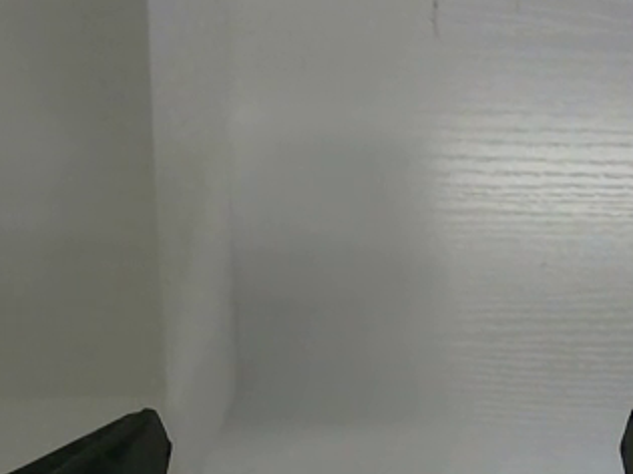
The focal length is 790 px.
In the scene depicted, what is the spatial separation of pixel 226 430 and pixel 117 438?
147 mm

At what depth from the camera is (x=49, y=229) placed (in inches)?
10.53

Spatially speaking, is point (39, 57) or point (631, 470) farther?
point (39, 57)

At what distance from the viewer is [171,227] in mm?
266

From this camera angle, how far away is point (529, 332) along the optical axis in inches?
10.64

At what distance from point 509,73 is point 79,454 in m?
0.189

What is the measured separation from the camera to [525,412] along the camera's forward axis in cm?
27.4

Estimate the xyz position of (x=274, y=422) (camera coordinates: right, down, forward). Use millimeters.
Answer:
(-15, 66, 277)

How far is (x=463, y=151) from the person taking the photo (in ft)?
0.861

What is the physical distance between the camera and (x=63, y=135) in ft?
0.864

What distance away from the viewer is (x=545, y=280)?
267mm

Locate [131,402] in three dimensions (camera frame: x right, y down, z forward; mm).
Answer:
(-63, 57, 275)

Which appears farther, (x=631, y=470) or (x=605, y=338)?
(x=605, y=338)

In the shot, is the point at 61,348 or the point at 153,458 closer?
the point at 153,458

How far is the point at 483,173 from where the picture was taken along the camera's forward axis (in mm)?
263

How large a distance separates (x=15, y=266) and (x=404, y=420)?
0.457 ft

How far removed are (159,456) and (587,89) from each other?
184mm

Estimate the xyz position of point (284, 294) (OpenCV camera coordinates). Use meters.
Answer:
(-0.010, 0.020, 0.270)

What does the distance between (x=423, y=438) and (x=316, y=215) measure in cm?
8.8

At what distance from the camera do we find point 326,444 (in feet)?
0.911

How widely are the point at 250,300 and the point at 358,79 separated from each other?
0.081 metres
